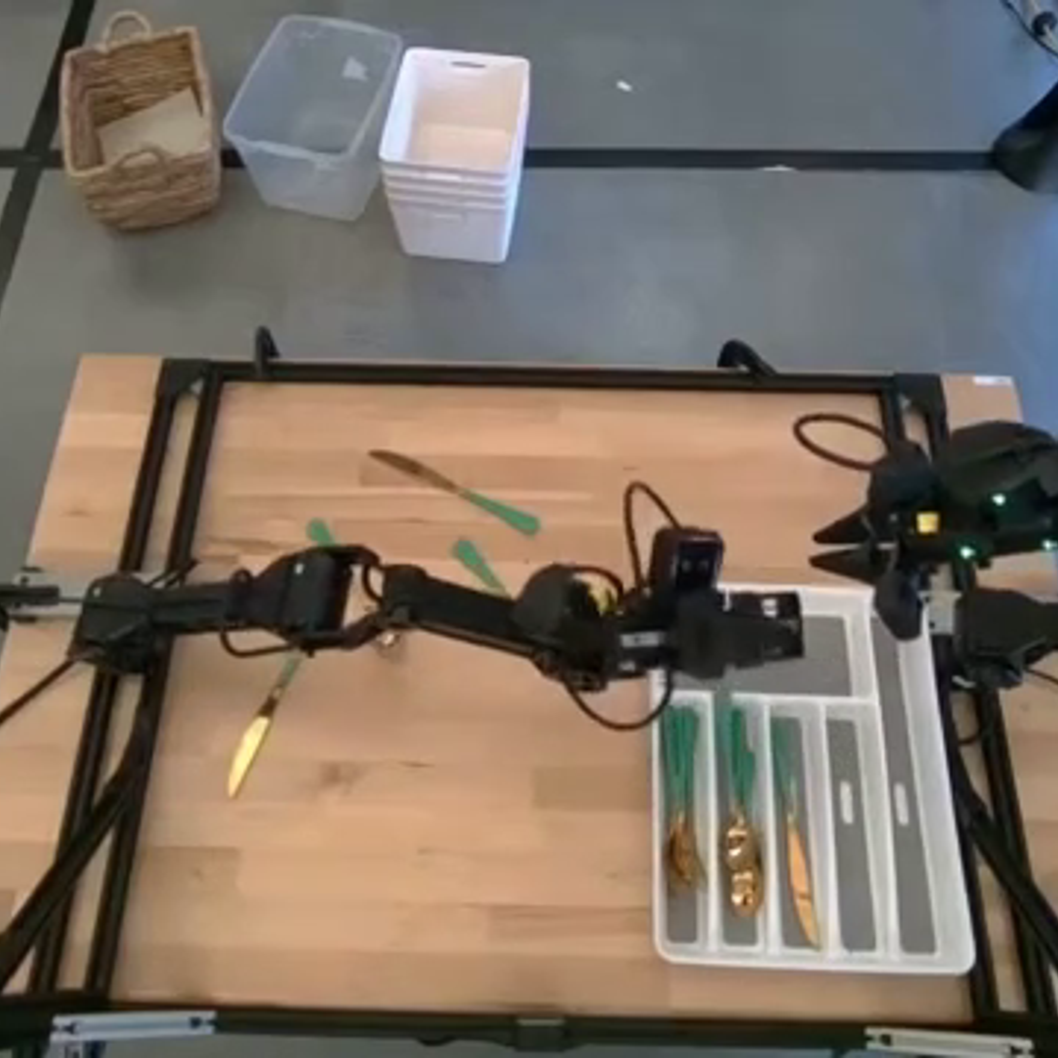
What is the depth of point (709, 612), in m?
0.686
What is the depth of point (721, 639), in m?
0.675
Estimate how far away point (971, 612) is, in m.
0.932
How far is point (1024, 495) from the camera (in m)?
0.655
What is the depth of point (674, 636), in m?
0.690
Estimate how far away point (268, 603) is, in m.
0.810
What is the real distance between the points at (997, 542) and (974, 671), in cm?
25.8
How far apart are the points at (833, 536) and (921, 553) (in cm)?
9.3
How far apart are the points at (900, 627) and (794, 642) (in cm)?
8.1
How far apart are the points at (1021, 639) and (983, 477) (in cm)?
30.8
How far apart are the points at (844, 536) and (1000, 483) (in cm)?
19.9
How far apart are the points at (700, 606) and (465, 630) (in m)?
0.210
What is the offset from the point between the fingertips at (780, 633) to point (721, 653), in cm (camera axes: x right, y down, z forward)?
-3.5, 1.8, 2.6
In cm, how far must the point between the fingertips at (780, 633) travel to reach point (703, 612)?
6.0
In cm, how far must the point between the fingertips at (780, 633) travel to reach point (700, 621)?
6.2
